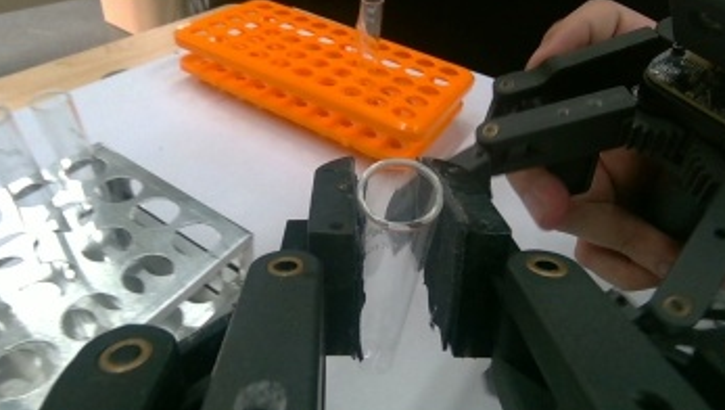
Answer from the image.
I need to know: is the point at (590, 67) nearer the camera than the orange rack located at (318, 55) is? Answer yes or no. Yes
Between the point at (412, 137) and the point at (594, 118), what's closest to the camera? point at (594, 118)
The point at (563, 105) is how far from the camera, in m? 0.148
